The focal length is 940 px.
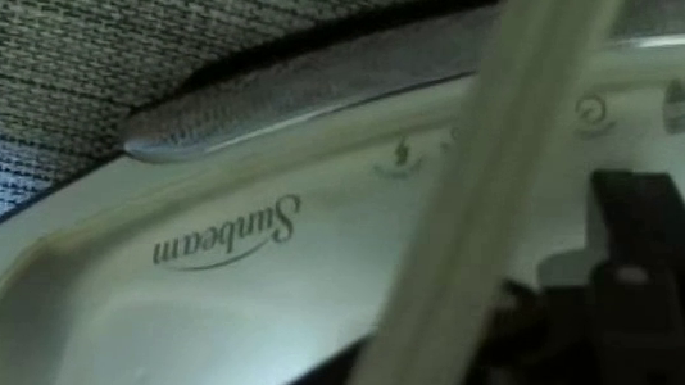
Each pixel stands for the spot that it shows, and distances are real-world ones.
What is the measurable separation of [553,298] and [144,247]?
90 millimetres

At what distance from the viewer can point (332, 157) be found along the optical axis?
18.2cm

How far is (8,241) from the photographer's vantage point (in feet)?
0.645

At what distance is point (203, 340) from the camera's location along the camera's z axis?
191 millimetres

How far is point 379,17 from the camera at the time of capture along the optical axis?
0.672 feet

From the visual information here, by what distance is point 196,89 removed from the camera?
216 millimetres

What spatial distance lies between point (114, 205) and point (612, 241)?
3.87 inches

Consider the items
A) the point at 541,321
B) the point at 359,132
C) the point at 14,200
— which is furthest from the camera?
the point at 14,200

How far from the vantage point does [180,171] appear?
7.37 inches

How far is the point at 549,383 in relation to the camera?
122 millimetres

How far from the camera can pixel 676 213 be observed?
145 millimetres

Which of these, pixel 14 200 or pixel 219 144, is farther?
pixel 14 200

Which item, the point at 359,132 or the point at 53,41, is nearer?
the point at 359,132

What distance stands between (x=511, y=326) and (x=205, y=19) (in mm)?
114

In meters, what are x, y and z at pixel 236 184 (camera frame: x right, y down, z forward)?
(-0.020, -0.002, 0.185)

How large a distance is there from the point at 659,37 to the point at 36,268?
0.128 m

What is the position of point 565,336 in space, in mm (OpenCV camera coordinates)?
(29, 19, 122)

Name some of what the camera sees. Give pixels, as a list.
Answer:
- pale cord [525,72]
